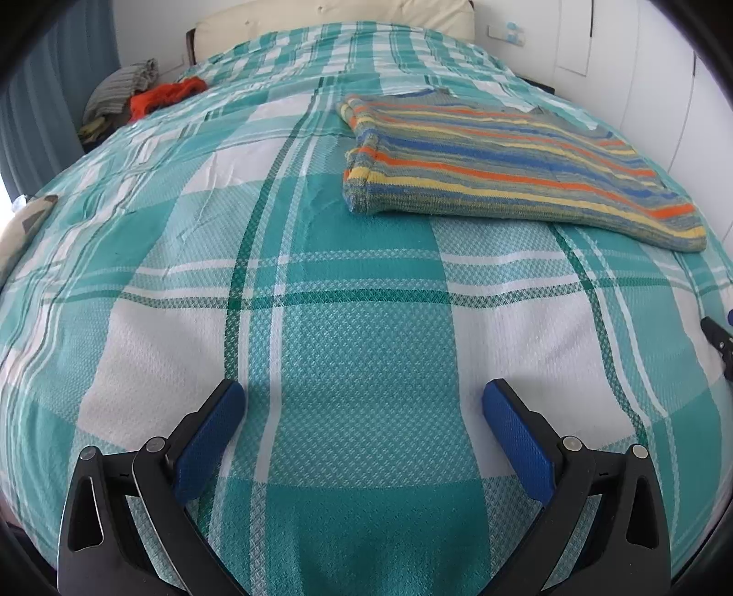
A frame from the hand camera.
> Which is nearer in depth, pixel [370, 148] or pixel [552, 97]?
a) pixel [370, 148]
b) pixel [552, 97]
a
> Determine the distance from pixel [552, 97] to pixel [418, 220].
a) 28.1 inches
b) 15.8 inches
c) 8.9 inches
a
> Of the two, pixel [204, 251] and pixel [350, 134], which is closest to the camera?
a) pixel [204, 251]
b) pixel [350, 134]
a
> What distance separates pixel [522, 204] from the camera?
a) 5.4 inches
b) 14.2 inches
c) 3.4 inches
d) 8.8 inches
a
